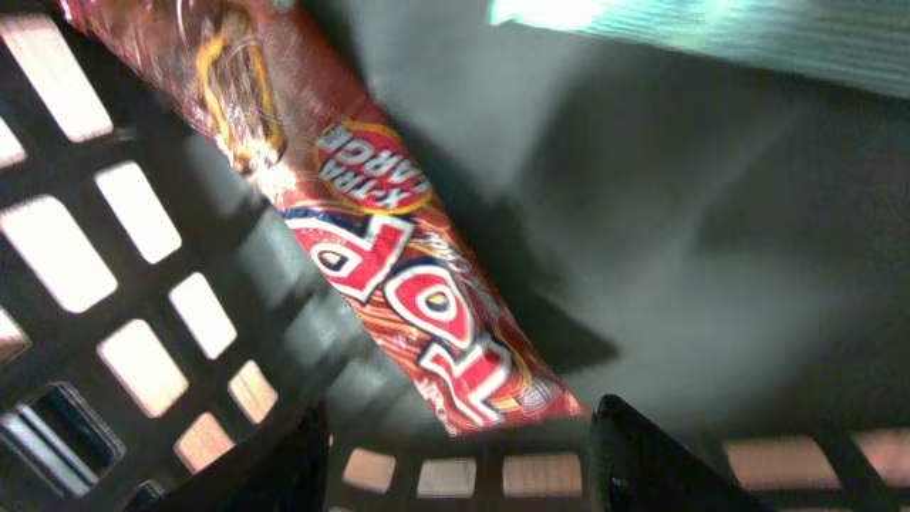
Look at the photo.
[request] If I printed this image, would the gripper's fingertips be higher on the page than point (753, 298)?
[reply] no
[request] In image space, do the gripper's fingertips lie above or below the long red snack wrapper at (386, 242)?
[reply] below
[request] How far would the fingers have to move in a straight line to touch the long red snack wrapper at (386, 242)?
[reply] 50 mm
